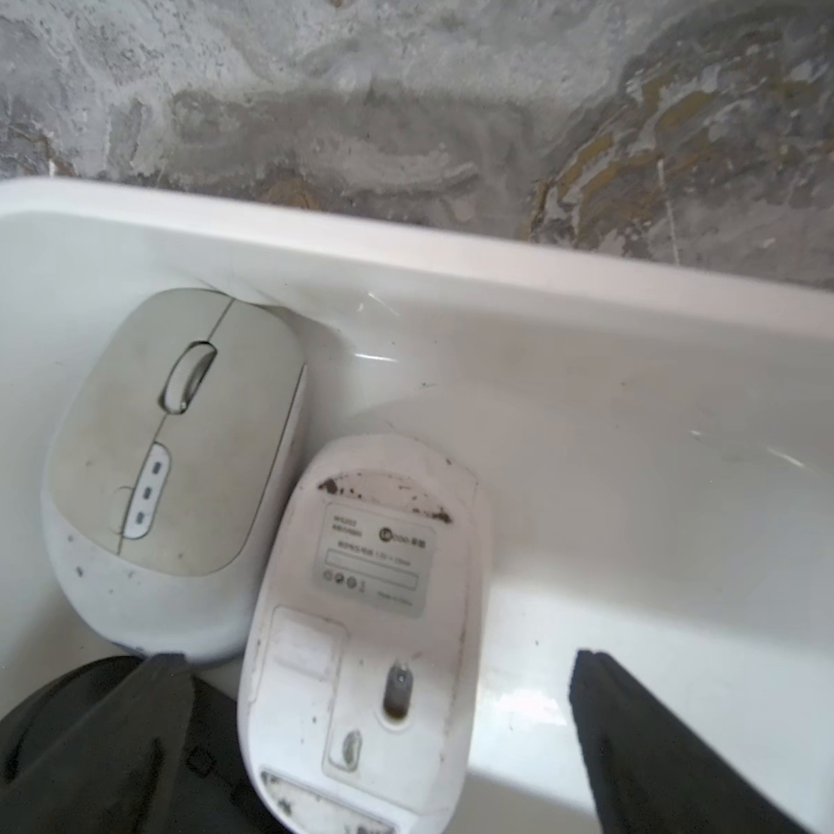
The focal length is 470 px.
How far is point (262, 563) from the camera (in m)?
0.121
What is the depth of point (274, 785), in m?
0.107
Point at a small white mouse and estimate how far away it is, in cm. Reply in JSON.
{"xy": [172, 464], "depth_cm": 11.3}
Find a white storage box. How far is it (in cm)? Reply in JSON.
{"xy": [779, 473], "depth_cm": 11.9}
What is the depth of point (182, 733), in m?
0.094
